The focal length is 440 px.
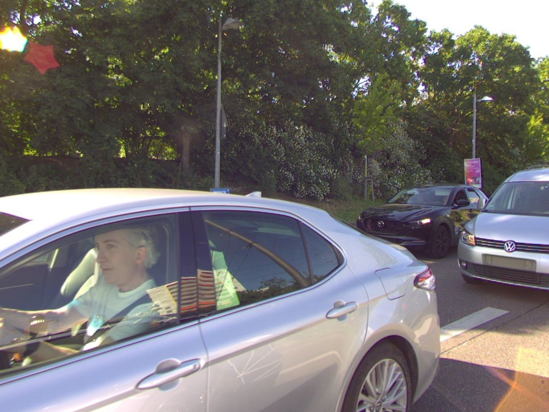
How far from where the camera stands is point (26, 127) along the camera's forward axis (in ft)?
52.1

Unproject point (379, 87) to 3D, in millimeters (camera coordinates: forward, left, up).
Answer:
(25160, -5779, 6359)

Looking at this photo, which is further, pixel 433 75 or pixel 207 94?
pixel 433 75

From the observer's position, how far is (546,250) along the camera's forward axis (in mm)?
6019

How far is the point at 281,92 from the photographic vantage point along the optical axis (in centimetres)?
1507

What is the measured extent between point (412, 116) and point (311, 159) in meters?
12.2

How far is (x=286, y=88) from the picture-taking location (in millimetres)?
14945

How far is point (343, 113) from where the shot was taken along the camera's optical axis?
27.3 meters

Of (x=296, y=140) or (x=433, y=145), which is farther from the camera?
(x=433, y=145)

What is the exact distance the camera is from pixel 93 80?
12.6 m

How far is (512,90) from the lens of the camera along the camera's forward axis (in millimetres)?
28703

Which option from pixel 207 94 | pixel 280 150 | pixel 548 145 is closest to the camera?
pixel 207 94

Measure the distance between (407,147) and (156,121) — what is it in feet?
56.6

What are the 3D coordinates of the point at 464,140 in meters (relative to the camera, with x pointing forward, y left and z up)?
(32.07, -13.04, 4.41)

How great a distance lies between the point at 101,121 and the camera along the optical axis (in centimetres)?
1306

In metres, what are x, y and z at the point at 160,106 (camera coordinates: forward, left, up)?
(13.57, 3.62, 3.02)

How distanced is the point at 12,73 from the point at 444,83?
25756 millimetres

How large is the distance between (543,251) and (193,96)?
38.3ft

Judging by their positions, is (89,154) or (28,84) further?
(89,154)

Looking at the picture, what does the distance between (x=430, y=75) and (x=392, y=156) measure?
6.15 metres

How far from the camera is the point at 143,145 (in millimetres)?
17097

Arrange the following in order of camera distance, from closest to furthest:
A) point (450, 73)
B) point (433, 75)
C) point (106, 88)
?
1. point (106, 88)
2. point (433, 75)
3. point (450, 73)

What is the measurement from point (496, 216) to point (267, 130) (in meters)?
14.0
